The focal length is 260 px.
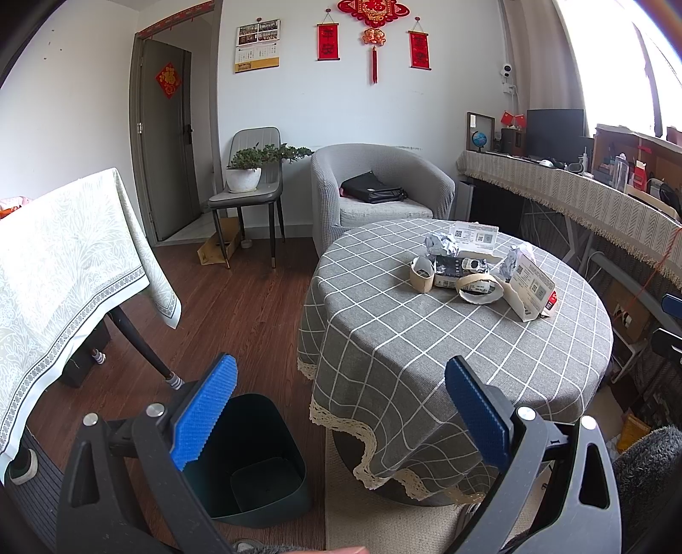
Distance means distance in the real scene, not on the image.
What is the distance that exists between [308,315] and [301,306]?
0.792 m

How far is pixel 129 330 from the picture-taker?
53.4 centimetres

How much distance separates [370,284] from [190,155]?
9.514 feet

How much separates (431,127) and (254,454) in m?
1.986

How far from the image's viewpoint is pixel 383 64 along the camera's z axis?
1280 mm

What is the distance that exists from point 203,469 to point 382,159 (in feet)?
5.671

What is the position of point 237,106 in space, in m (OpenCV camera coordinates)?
(-0.698, -1.210, 1.411)

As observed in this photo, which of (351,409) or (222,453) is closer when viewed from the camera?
(351,409)

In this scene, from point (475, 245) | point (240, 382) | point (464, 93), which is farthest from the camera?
point (464, 93)

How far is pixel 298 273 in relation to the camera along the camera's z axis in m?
1.419

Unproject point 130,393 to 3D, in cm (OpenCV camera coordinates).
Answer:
(-77.6, 41.2, 67.7)

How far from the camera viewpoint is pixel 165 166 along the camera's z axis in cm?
192.7

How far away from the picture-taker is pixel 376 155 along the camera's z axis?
1.532 meters

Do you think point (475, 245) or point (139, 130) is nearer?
point (475, 245)

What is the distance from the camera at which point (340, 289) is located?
0.316 metres

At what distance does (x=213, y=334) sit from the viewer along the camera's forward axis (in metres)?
0.993

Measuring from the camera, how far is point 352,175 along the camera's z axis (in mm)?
1551

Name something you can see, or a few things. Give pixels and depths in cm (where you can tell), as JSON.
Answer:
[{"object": "potted plant", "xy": [252, 175], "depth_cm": 136.0}, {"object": "black bag", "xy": [375, 192], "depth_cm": 133.7}, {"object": "dark green bin", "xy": [252, 465], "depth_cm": 53.3}, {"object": "grey checked cloth", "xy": [426, 341], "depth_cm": 23.5}, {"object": "pale patterned cloth", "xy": [64, 264]}]
